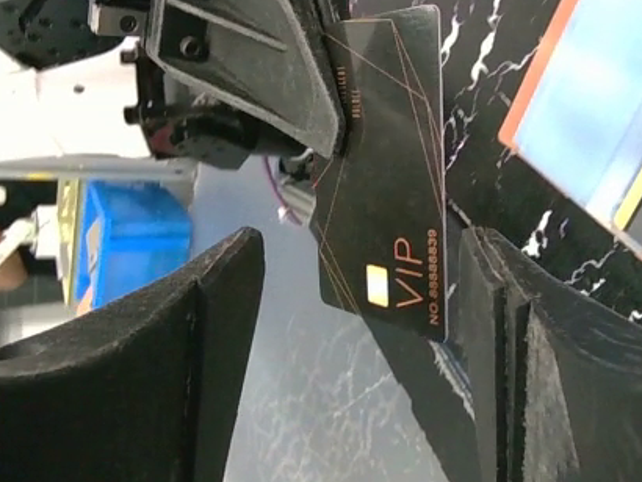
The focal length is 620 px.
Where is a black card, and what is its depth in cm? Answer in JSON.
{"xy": [390, 185], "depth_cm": 16.5}
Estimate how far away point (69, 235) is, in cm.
99.1
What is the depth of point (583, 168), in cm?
28.2
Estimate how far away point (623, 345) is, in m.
0.08
